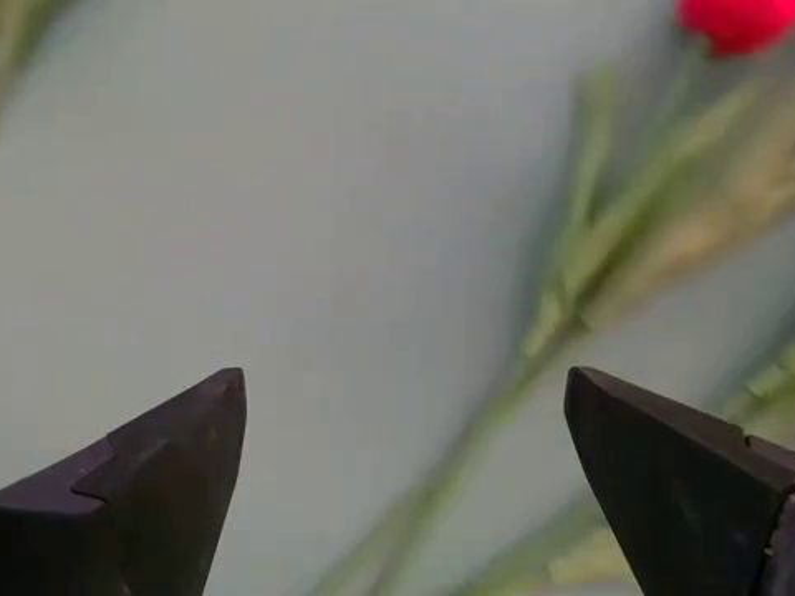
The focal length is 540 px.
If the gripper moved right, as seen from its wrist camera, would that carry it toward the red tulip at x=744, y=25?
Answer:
Yes
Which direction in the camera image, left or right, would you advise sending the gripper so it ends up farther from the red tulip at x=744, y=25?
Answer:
Left
